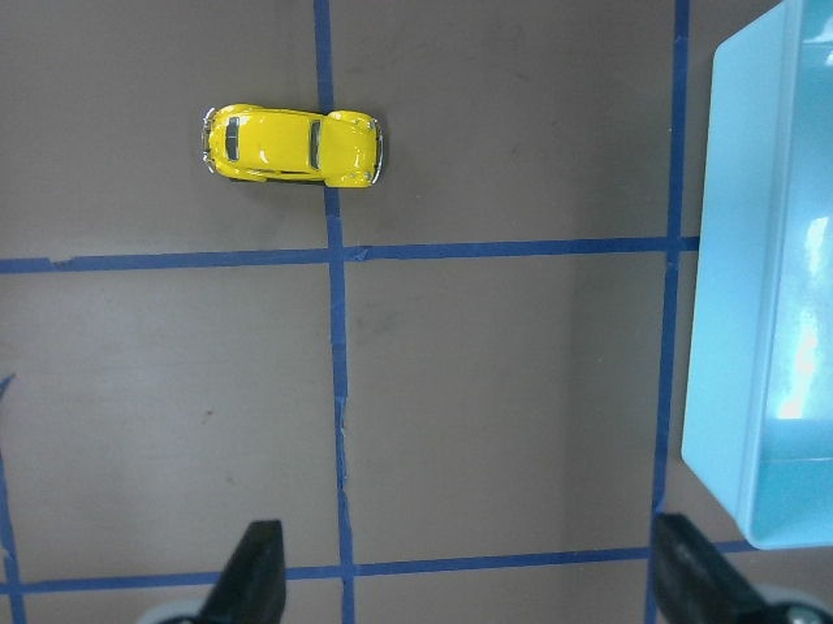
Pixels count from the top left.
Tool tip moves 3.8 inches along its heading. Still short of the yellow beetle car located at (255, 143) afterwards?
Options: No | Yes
Yes

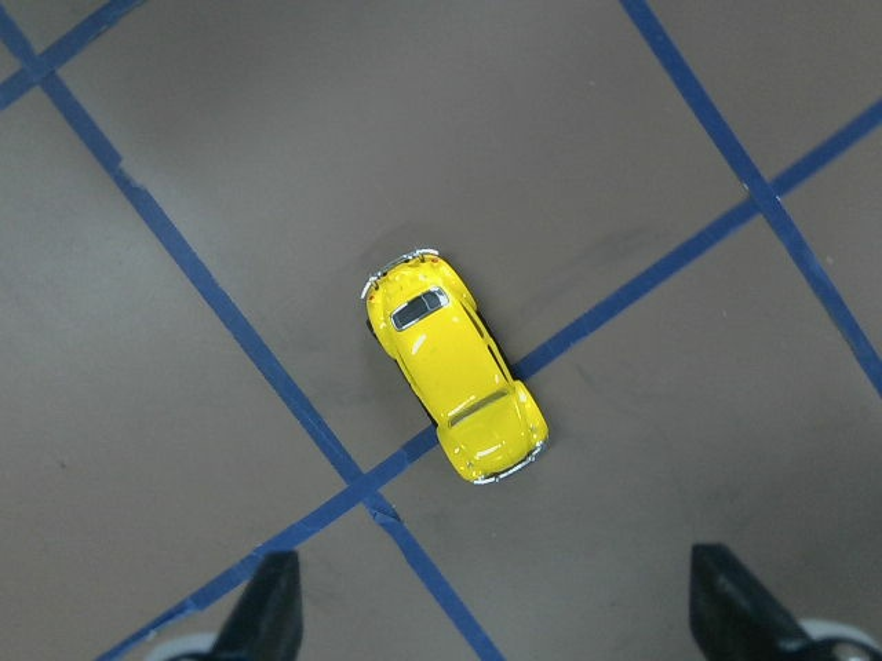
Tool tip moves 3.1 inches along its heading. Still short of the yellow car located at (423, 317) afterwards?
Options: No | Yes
Yes

